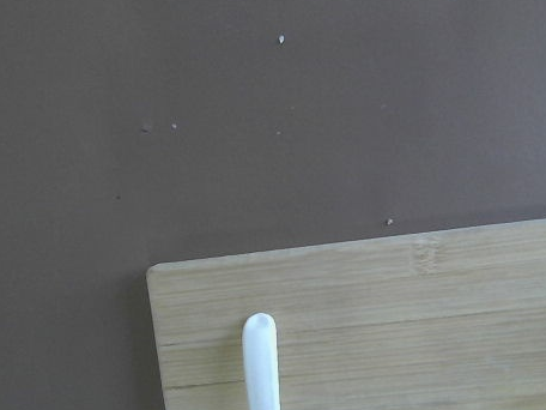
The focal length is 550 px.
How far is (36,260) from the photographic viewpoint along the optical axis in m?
0.312

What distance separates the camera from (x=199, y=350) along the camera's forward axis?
0.285 meters

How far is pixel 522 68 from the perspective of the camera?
277 millimetres

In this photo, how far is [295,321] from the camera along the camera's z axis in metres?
0.279

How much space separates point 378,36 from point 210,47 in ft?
0.288

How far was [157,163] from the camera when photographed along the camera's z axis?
30.2cm

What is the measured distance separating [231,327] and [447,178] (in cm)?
13.6

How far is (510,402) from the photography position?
267mm

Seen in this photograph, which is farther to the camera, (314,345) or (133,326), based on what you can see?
(133,326)

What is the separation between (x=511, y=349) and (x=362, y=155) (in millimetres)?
123

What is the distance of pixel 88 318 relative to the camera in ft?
1.017

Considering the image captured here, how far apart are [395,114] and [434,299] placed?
9.6 cm

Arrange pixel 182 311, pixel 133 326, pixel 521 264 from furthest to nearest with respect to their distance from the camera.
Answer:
1. pixel 133 326
2. pixel 182 311
3. pixel 521 264

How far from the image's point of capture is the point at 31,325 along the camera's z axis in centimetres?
31.4

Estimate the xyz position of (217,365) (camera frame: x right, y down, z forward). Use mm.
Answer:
(-29, 83, 284)

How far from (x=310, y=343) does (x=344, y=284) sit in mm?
35

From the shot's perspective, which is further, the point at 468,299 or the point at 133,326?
the point at 133,326

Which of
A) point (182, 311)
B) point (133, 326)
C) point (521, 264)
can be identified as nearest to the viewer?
point (521, 264)

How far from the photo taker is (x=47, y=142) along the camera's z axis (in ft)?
1.012

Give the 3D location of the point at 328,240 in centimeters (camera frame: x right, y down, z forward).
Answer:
(3.0, 1.9, 29.2)

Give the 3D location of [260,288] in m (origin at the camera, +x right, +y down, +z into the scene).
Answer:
(-0.006, 0.042, 0.281)

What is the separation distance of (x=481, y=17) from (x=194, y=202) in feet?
0.577

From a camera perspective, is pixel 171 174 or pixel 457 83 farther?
pixel 171 174
